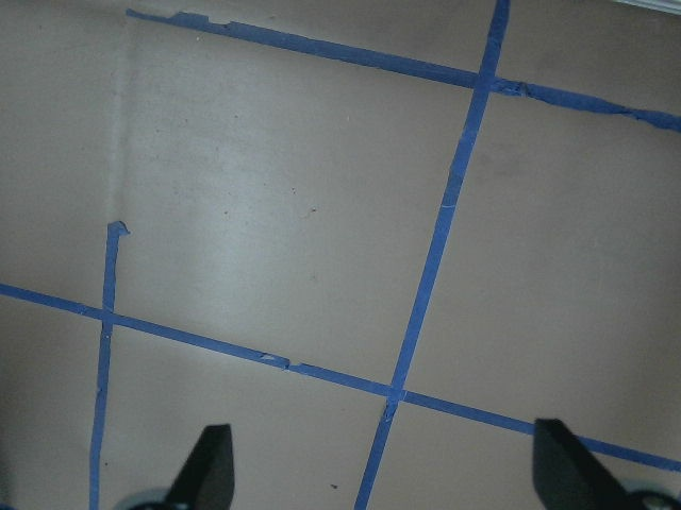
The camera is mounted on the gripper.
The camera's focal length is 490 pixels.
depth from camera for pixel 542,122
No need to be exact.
0.32 m.
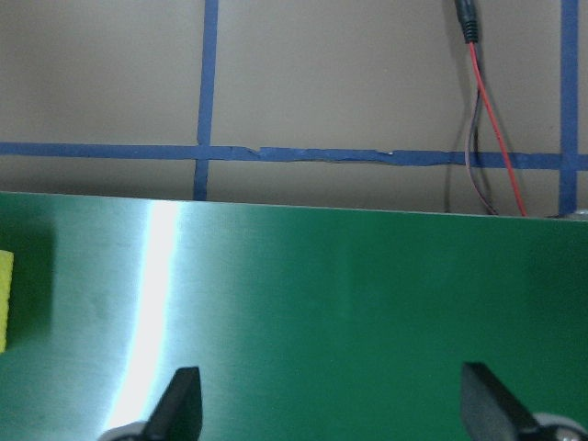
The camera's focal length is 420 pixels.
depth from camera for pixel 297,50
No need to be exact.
0.30 m.
